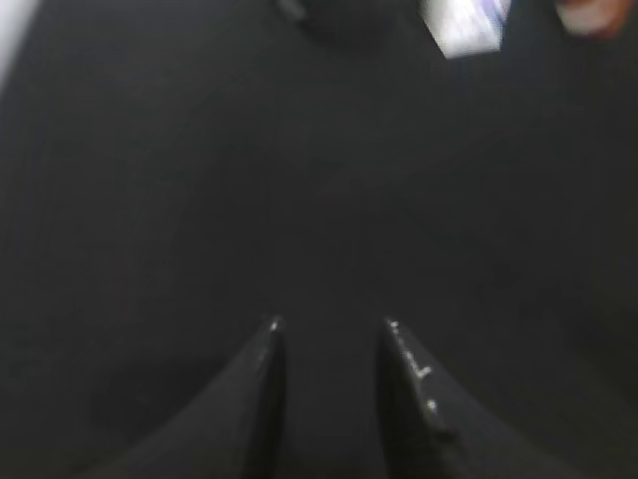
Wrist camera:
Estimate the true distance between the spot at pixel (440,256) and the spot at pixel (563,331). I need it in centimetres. Estimated: 8.5 cm.
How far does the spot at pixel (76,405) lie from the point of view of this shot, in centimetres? Close to 28.1 cm.
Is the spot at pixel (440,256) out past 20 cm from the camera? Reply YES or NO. YES
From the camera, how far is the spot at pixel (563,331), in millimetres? 297 mm or so.
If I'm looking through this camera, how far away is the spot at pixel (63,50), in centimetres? The camera is 48.6 cm from the spot at pixel (63,50).
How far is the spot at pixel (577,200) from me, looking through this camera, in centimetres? Approximately 35.6 cm.
